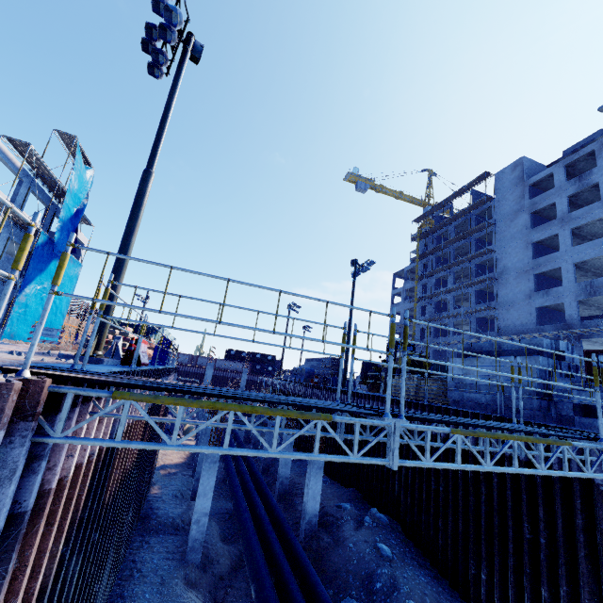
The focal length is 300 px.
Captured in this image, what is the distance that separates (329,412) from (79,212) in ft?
87.6

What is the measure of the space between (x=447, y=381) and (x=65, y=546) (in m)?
15.9

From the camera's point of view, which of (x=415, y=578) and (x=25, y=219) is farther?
(x=415, y=578)

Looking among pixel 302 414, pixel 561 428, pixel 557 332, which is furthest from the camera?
pixel 557 332

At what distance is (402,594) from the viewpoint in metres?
10.5

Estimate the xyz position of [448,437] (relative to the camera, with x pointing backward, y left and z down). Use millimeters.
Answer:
(-12906, -6272, 5828)

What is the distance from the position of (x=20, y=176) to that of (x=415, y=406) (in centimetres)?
2918

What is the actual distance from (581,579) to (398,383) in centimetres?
982

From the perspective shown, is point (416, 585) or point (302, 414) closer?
point (302, 414)

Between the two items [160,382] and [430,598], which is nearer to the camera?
[160,382]

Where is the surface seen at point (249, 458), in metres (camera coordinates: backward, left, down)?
(-23.16, 4.02, 12.05)

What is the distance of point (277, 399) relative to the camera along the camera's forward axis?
12.5 ft

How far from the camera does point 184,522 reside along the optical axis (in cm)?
1496

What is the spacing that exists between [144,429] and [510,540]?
12.2m

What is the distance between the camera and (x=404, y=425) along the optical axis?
377cm

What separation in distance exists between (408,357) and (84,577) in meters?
7.52

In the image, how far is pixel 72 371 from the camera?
3359mm

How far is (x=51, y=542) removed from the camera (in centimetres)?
364

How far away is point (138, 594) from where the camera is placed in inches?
403

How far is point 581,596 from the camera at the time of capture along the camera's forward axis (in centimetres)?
783

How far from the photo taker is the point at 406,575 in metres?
11.3

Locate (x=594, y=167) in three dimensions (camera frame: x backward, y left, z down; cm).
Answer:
(-3459, -3357, -1541)

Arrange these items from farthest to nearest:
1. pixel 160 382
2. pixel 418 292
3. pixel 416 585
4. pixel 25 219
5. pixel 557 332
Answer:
pixel 418 292 > pixel 557 332 > pixel 416 585 > pixel 160 382 > pixel 25 219
